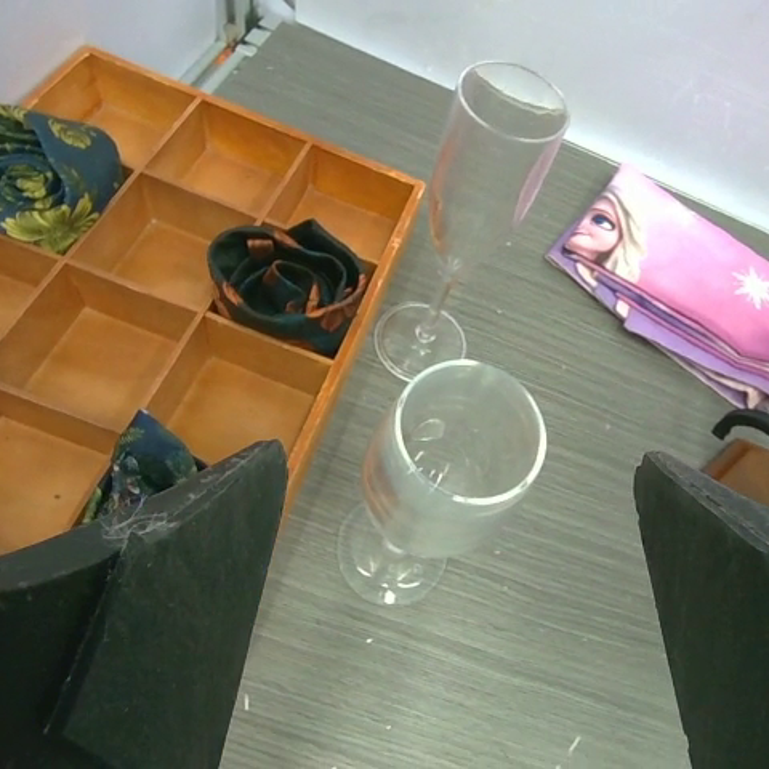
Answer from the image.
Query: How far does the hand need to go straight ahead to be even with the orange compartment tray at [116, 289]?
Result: 196 millimetres
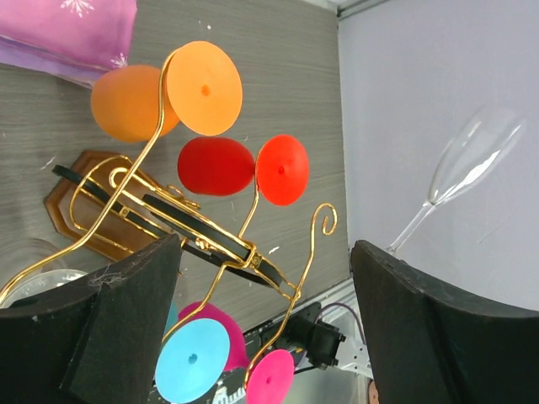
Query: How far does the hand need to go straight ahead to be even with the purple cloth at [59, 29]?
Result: 351 millimetres
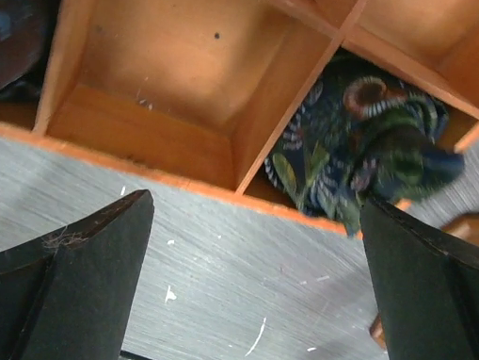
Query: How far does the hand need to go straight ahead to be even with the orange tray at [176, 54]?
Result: 64 millimetres
